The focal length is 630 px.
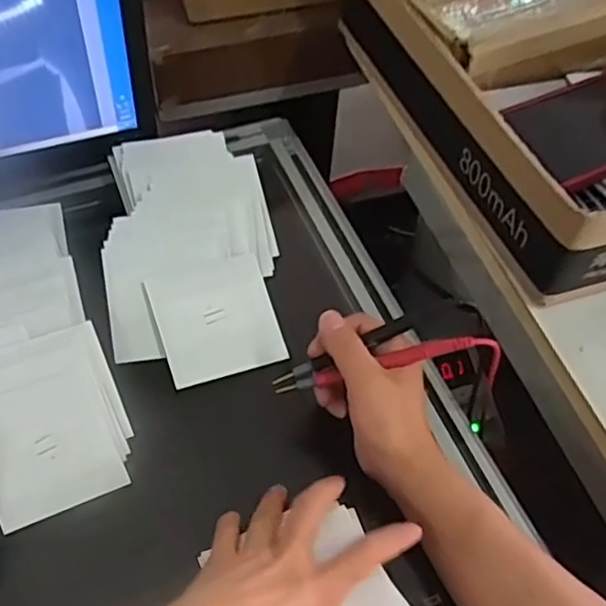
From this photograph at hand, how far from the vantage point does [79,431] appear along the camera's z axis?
42.2 cm

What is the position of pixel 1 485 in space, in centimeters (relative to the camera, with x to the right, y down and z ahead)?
(-20.4, 12.4, 39.7)

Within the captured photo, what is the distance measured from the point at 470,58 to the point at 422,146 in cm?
6.8

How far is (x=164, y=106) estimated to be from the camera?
2.249ft

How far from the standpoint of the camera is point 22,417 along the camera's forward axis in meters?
0.420

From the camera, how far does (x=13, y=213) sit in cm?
54.5

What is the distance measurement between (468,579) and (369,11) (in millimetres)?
466

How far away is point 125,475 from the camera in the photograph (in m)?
0.416

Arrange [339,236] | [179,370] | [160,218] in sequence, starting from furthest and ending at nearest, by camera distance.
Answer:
1. [339,236]
2. [160,218]
3. [179,370]

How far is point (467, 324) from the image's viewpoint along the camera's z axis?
27.31 inches

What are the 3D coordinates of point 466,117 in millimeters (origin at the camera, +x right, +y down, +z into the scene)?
(110, -116, 492)

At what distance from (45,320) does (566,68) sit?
0.450 m

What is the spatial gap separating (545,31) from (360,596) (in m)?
0.428

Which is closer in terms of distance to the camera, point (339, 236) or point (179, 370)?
point (179, 370)

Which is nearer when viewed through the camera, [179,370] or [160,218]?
[179,370]

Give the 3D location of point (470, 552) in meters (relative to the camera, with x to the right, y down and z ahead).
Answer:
(0.098, 0.147, 0.351)

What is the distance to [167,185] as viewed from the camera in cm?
55.9

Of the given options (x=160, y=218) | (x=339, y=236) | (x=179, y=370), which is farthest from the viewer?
(x=339, y=236)

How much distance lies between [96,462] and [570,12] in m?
0.474

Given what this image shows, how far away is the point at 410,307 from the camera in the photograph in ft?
2.450

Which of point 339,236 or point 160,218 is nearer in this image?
point 160,218

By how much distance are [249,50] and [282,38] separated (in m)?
0.032

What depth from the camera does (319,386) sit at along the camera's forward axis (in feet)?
1.394
